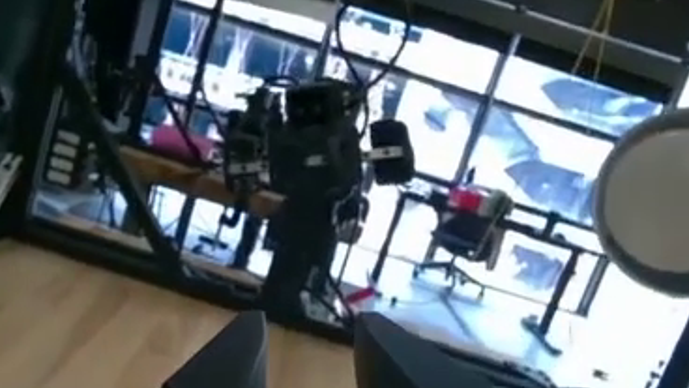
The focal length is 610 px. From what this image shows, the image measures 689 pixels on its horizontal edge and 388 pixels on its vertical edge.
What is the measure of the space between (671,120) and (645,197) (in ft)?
0.175

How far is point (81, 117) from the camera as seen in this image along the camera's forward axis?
73.8 cm

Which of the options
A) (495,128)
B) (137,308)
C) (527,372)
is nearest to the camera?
(137,308)

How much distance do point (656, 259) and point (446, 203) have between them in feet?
12.404

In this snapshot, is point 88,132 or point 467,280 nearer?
point 88,132

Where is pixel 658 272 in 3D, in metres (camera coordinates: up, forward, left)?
(-0.055, 0.443, -0.213)

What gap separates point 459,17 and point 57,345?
14.373ft

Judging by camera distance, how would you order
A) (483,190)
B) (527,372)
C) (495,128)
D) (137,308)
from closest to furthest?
(137,308) → (527,372) → (483,190) → (495,128)

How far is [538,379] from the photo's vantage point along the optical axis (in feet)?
2.693

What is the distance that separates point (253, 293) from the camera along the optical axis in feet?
2.568

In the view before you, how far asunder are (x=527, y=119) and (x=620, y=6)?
1.013 m

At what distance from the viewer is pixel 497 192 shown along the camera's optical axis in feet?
13.661

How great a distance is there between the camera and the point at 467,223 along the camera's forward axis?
4186 mm

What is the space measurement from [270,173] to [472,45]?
162.75 inches

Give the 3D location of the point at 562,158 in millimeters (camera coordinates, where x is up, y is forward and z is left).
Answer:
(238, 4520, -1507)

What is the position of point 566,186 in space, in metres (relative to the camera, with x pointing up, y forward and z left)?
(0.041, 4.519, -1.538)

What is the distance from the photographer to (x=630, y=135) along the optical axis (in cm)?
46.2

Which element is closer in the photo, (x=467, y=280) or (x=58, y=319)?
(x=58, y=319)

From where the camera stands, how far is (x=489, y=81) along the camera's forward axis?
14.797ft

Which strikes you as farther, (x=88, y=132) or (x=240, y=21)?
(x=240, y=21)

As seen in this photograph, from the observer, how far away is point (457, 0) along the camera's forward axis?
14.871 feet

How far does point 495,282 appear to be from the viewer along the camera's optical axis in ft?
14.087

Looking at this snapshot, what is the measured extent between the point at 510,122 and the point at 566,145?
1.384ft
